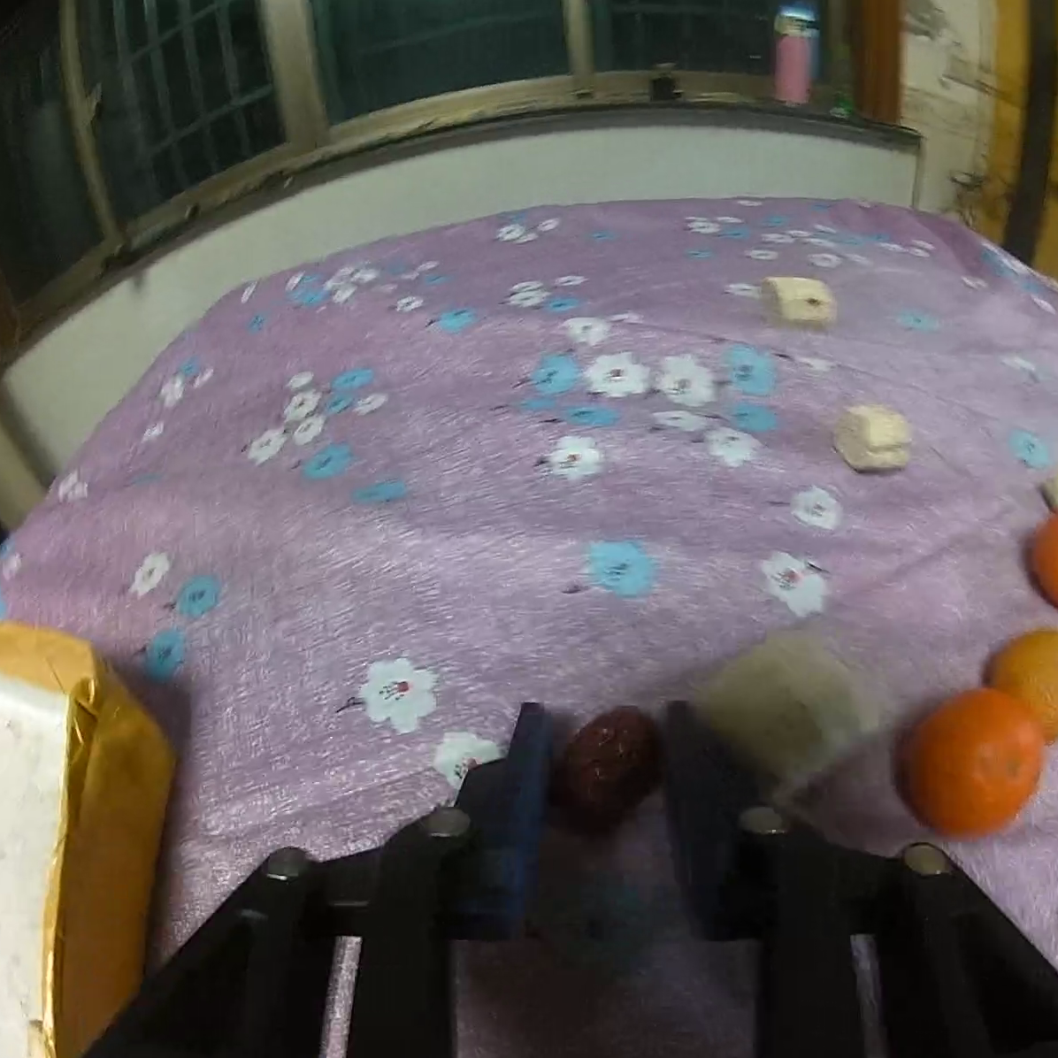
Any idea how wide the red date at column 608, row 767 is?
20 mm.
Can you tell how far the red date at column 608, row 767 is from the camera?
106 mm.
